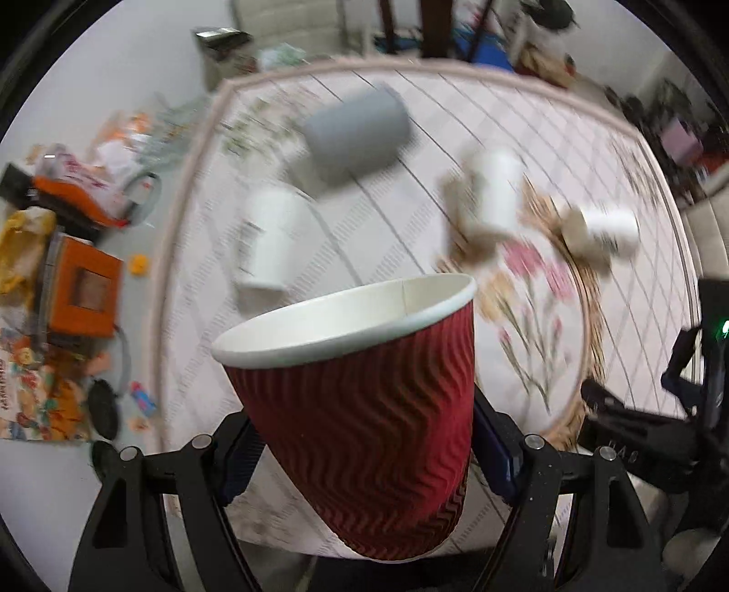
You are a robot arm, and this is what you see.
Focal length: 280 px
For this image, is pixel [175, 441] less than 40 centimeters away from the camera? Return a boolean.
True
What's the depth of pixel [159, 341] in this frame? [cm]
27.0 centimeters
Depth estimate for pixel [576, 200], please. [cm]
27.7 centimeters
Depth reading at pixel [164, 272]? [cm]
28.6 centimeters
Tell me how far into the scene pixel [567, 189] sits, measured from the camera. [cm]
28.1 centimeters
